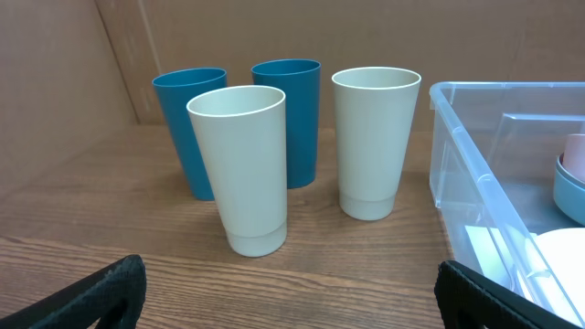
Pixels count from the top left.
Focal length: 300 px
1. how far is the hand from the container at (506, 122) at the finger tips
400 millimetres
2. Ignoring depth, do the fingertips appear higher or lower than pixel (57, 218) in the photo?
lower
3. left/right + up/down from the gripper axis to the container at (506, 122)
271 millimetres to the right; 43 millimetres down
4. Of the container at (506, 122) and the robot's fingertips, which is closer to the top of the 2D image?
the container at (506, 122)
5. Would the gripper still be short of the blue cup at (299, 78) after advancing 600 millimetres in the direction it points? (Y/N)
N
